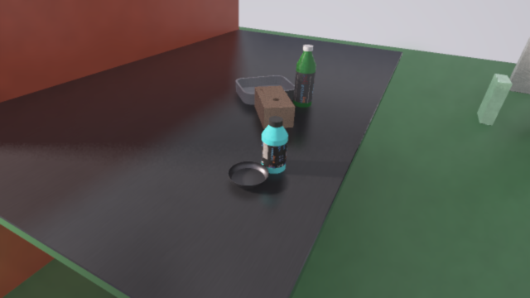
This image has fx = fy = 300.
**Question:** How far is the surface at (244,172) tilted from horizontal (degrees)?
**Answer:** 1 deg

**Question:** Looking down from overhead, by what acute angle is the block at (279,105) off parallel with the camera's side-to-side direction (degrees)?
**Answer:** 79 deg

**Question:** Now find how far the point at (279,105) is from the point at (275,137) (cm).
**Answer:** 22.9 cm

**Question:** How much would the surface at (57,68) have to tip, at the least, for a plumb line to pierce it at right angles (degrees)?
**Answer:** 90 deg

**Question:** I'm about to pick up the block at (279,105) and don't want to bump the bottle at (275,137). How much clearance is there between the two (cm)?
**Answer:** 15.4 cm

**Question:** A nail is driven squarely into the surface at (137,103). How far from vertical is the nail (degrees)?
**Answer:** 0 deg

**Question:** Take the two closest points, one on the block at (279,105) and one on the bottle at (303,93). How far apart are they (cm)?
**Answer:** 4.6 cm

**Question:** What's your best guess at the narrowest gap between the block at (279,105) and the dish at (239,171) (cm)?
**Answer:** 19.2 cm

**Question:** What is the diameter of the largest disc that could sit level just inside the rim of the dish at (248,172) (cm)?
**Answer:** 8.6 cm

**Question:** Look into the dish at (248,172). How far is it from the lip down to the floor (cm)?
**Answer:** 1.4 cm

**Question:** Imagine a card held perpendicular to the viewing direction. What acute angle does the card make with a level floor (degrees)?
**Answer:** 58 deg

